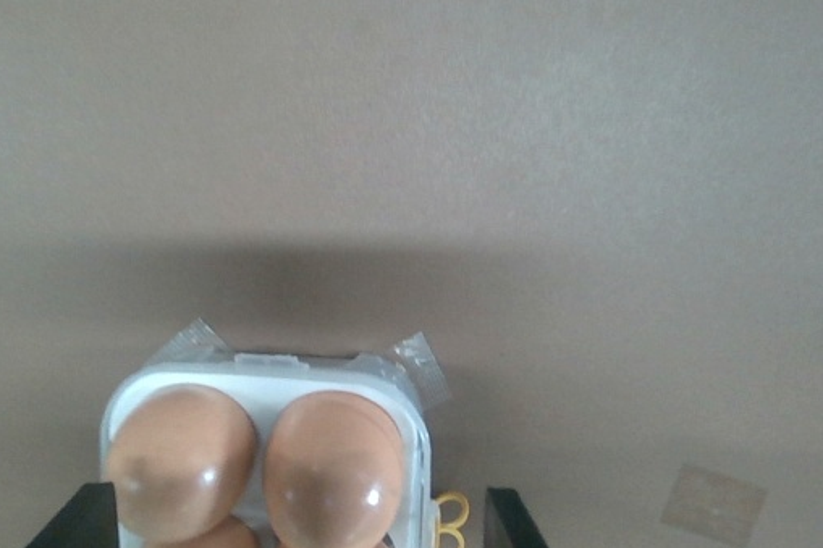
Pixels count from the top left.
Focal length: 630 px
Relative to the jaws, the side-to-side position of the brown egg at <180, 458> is 0.04 meters to the left.
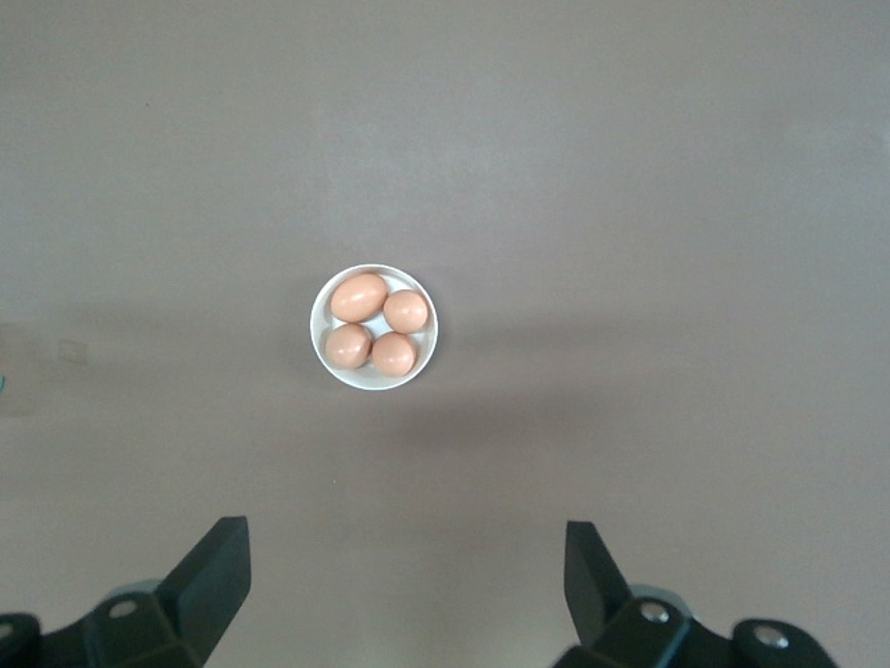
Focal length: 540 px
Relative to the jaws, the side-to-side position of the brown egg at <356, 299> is 0.07 meters to the left.
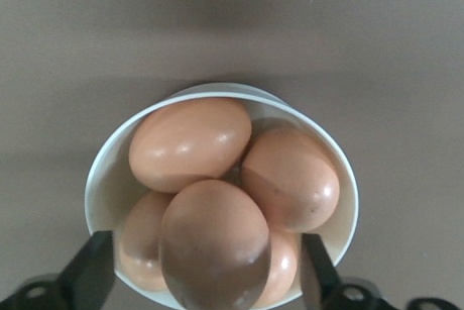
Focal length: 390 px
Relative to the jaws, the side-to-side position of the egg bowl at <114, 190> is 0.05 meters to the left.
